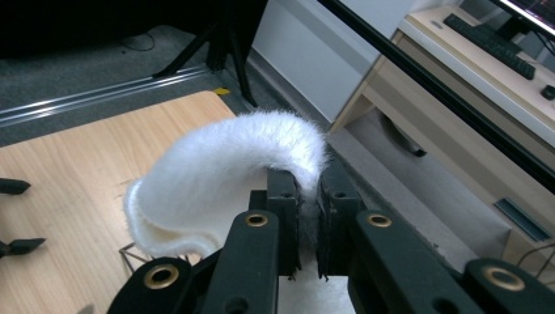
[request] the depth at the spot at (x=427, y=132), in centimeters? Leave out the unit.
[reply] 127
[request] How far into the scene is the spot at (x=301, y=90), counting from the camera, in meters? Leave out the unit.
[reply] 1.62
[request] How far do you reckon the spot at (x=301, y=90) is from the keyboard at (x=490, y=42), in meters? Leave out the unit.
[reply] 0.88
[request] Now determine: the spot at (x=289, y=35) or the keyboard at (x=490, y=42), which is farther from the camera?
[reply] spot at (x=289, y=35)
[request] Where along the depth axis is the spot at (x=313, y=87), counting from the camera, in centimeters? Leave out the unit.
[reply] 155
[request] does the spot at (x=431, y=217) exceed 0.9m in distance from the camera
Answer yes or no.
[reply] Yes.
